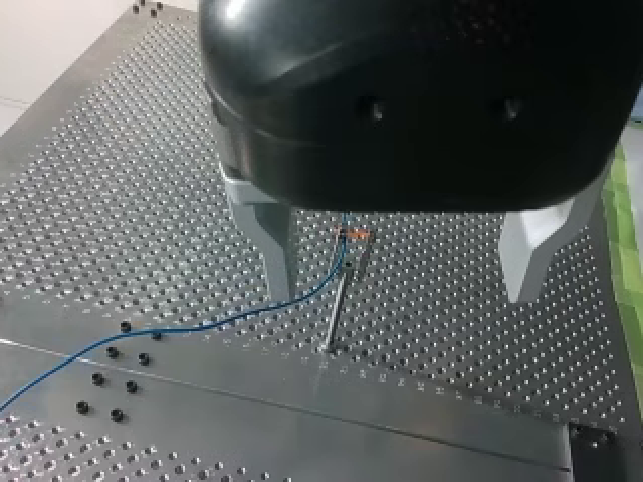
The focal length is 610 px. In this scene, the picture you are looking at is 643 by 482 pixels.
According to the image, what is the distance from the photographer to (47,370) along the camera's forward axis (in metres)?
0.564

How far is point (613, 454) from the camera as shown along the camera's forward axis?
0.573 metres

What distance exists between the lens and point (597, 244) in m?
0.802

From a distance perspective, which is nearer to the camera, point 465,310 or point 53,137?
point 465,310

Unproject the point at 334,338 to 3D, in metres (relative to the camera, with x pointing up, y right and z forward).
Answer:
(-0.101, 0.014, 0.629)

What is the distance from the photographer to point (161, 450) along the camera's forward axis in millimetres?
525

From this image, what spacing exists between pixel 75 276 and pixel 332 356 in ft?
0.913

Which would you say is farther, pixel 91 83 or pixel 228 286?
pixel 91 83

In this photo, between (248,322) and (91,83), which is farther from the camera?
(91,83)

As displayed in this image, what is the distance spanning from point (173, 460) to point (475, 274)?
402mm

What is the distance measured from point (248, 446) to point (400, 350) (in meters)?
0.188

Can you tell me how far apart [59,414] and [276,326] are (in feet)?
0.695

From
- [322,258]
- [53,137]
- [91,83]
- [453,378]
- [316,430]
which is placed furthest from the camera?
[91,83]

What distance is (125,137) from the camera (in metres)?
0.822

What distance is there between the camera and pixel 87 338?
1.954 feet

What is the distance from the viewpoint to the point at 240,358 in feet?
1.973

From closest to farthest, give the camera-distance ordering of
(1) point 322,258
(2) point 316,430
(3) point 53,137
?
(2) point 316,430 < (1) point 322,258 < (3) point 53,137

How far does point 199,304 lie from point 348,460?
225 mm

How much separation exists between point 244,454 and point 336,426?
87mm

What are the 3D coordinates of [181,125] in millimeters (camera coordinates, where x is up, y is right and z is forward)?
(159, -191, 859)

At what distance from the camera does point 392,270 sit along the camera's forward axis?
2.347 ft

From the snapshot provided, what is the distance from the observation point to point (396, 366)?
0.618 m

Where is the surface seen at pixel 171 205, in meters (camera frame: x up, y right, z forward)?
(0.042, -0.178, 0.743)
